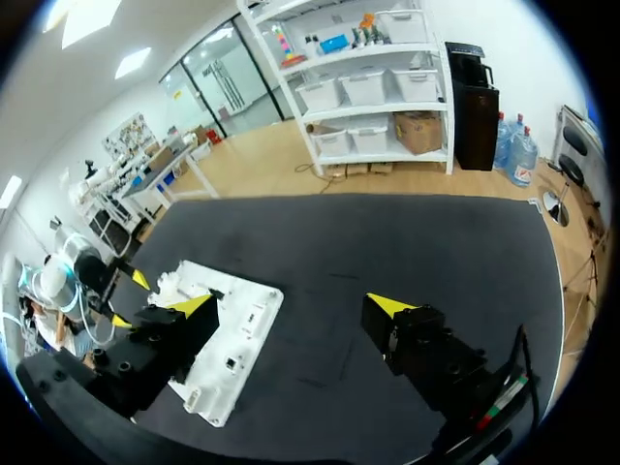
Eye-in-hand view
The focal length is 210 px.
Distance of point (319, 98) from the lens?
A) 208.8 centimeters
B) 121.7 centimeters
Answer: B
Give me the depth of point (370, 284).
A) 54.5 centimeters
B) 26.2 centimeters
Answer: B
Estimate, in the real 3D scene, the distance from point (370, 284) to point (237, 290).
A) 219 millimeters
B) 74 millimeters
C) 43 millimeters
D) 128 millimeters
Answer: A
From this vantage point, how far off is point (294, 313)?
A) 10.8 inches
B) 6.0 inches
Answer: A
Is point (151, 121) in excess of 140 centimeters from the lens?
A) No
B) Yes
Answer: B
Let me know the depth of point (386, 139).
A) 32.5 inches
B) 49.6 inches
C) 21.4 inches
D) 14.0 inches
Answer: B
